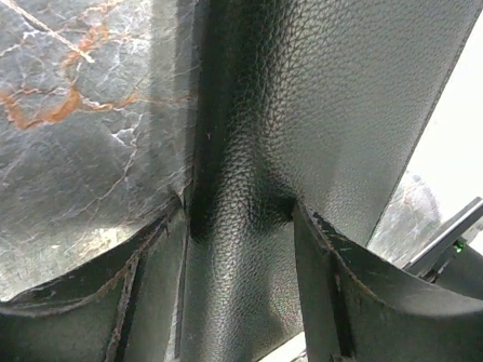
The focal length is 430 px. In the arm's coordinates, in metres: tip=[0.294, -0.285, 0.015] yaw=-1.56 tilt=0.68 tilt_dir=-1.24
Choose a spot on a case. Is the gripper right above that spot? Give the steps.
Case: pixel (341, 61)
Spot straight below the gripper: (234, 212)
Offset right in the image ≈ 0.037 m
Offset up in the image ≈ 0.050 m
Image right, in the arm's axes = (cos(yaw), sin(yaw)) = (cos(-1.56), sin(-1.56)) = (0.011, -1.000)
Image up, in the arm's axes = (-sin(yaw), cos(yaw)) = (1.000, 0.011)
Move = offset right × image right + offset up × image up = 0.037 × (0.011, -1.000) + 0.050 × (1.000, 0.011) = (0.050, -0.036) m
Goal = tip + move = (0.294, -0.285) + (0.050, -0.036) = (0.344, -0.321) m
Distance to move = √(0.050² + (-0.036)²) = 0.062 m
Lined up (within 0.02 m)? 0.062 ≥ 0.02, so no
